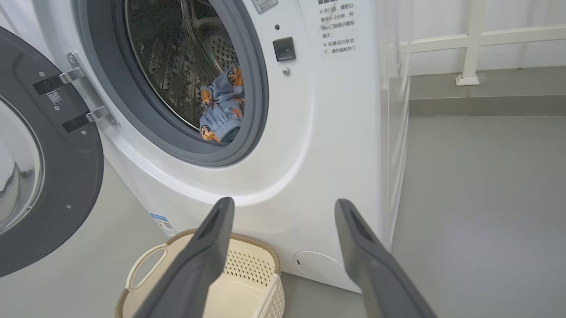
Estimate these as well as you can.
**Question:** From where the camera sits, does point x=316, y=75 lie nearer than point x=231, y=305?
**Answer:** yep

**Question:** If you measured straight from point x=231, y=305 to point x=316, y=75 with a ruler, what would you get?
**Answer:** approx. 49.7 cm

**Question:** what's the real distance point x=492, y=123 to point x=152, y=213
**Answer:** approx. 104.7 cm

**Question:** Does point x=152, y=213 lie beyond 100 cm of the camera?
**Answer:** nope

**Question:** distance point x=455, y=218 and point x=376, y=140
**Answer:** approx. 43.8 cm

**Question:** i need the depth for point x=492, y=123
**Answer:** approx. 81.0 cm

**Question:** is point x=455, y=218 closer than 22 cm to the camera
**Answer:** nope

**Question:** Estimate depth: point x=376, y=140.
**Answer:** approx. 26.0 cm

